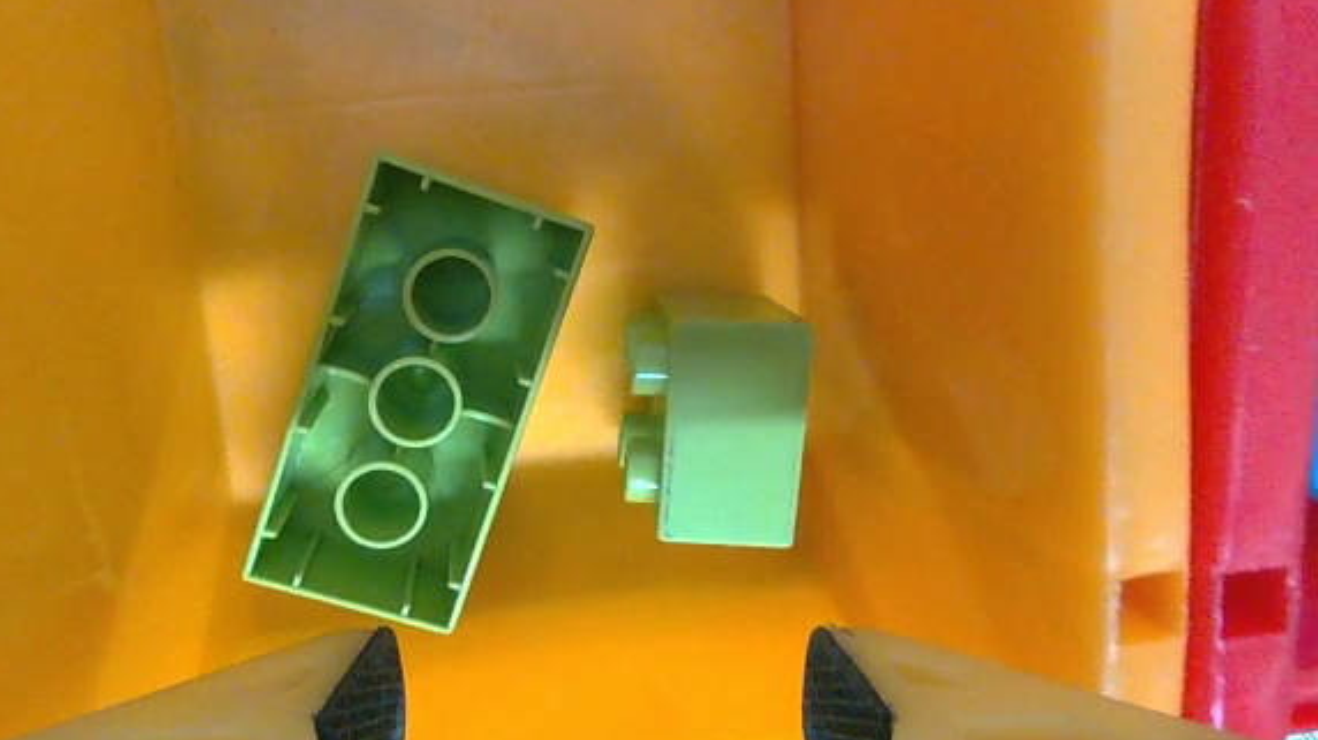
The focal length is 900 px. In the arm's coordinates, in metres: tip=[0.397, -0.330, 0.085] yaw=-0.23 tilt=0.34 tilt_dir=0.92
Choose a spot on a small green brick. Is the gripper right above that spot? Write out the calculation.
Small green brick: pixel (731, 423)
Where the gripper would land: (551, 495)
Error right in the image ≈ 0.022 m
Error up in the image ≈ 0.019 m
Image right, in the arm's axes = (cos(yaw), sin(yaw)) = (cos(-0.23), sin(-0.23)) = (0.974, -0.228)
Image up, in the arm's axes = (-sin(yaw), cos(yaw)) = (0.228, 0.974)
Move = error right × image right + error up × image up = 0.022 × (0.974, -0.228) + 0.019 × (0.228, 0.974) = (0.026, 0.013) m
Target = tip + move = (0.397, -0.330) + (0.026, 0.013) = (0.423, -0.317) m
Distance to move = √(0.026² + 0.013²) = 0.029 m
Lined up (within 0.02 m)? 0.029 ≥ 0.02, so no
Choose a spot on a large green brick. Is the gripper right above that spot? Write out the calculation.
Large green brick: pixel (420, 399)
Where the gripper would land: (551, 495)
Error right in the image ≈ -0.020 m
Error up in the image ≈ 0.021 m
Image right, in the arm's axes = (cos(yaw), sin(yaw)) = (cos(-0.23), sin(-0.23)) = (0.974, -0.228)
Image up, in the arm's axes = (-sin(yaw), cos(yaw)) = (0.228, 0.974)
Move = error right × image right + error up × image up = -0.020 × (0.974, -0.228) + 0.021 × (0.228, 0.974) = (-0.015, 0.025) m
Target = tip + move = (0.397, -0.330) + (-0.015, 0.025) = (0.382, -0.305) m
Distance to move = √((-0.015)² + 0.025²) = 0.029 m
Lined up (within 0.02 m)? 0.029 ≥ 0.02, so no
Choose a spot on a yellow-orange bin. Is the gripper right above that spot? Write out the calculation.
Yellow-orange bin: pixel (28, 250)
Where the gripper would land: (551, 495)
Error right in the image ≈ -0.058 m
Error up in the image ≈ 0.044 m
Image right, in the arm's axes = (cos(yaw), sin(yaw)) = (cos(-0.23), sin(-0.23)) = (0.974, -0.228)
Image up, in the arm's axes = (-sin(yaw), cos(yaw)) = (0.228, 0.974)
Move = error right × image right + error up × image up = -0.058 × (0.974, -0.228) + 0.044 × (0.228, 0.974) = (-0.046, 0.056) m
Target = tip + move = (0.397, -0.330) + (-0.046, 0.056) = (0.351, -0.274) m
Distance to move = √((-0.046)² + 0.056²) = 0.072 m
Lined up (within 0.02 m)? 0.072 ≥ 0.02, so no
